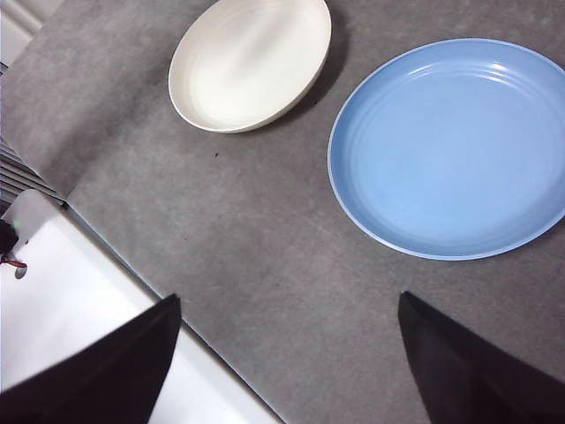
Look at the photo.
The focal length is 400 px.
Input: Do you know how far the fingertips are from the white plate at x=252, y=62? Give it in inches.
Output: 15.5
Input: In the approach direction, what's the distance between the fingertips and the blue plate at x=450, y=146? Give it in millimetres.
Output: 237
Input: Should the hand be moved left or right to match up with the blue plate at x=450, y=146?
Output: right
